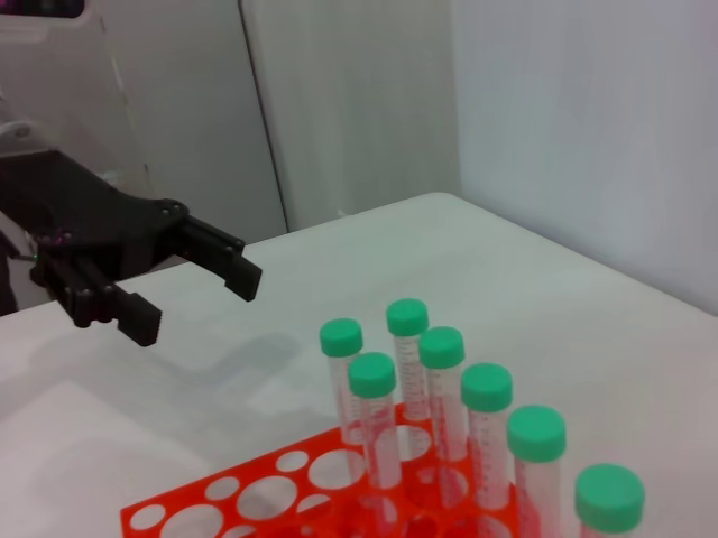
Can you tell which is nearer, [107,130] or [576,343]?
[576,343]

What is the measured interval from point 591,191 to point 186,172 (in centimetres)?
184.3

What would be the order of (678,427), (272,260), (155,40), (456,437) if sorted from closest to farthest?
(456,437) < (678,427) < (272,260) < (155,40)

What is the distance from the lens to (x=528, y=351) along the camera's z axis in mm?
523

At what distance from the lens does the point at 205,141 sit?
7.325 ft

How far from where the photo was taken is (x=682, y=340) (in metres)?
0.511

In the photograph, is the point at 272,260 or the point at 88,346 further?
the point at 272,260

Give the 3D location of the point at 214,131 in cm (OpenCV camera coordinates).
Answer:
(-49.5, -45.6, 222.2)

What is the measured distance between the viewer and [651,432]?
426 millimetres

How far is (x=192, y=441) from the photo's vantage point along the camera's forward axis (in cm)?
47.6

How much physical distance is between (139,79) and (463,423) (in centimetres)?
202.2

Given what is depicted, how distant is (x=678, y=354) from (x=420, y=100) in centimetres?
83.0

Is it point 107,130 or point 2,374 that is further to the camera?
point 107,130

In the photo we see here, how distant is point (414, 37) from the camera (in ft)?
3.867

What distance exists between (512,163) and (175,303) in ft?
1.246

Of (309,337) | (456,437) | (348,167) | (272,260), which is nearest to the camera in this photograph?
(456,437)

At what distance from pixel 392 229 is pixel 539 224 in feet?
0.540

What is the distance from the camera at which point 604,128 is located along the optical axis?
23.23 inches

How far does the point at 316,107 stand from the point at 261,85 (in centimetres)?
44.8

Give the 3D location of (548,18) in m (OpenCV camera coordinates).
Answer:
(0.161, -0.226, 0.611)

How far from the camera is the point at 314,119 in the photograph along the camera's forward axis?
1777 millimetres

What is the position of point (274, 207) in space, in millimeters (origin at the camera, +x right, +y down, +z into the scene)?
(-325, -223, 2385)

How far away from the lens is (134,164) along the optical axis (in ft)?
7.249
